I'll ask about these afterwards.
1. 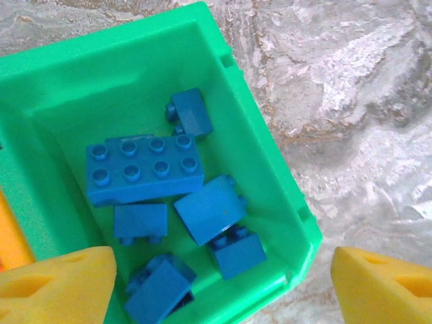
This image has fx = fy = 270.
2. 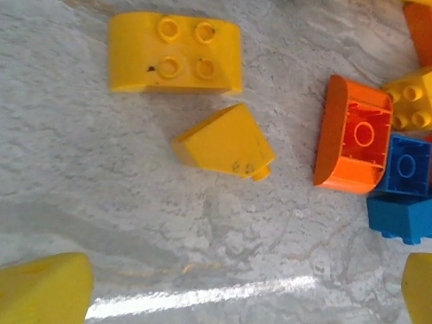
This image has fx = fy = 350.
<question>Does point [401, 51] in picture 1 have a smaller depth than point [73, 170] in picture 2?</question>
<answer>no</answer>
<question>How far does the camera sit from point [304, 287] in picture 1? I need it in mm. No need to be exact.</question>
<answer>215</answer>
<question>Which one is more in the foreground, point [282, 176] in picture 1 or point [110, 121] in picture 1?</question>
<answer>point [282, 176] in picture 1</answer>
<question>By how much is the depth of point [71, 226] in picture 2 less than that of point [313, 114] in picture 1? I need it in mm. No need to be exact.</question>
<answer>78</answer>
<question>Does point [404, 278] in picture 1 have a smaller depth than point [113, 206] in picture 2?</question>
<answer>yes</answer>
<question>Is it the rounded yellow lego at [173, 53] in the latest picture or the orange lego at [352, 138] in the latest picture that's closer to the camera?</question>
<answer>rounded yellow lego</answer>
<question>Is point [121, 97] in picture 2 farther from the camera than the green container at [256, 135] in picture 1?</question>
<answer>yes</answer>
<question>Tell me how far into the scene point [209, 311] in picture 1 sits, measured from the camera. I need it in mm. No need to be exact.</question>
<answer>156</answer>
